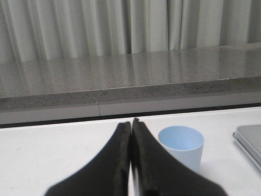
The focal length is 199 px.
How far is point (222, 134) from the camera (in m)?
0.475
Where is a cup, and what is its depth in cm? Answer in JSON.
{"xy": [182, 143], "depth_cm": 37.2}
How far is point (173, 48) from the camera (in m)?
1.158
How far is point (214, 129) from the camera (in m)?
0.498
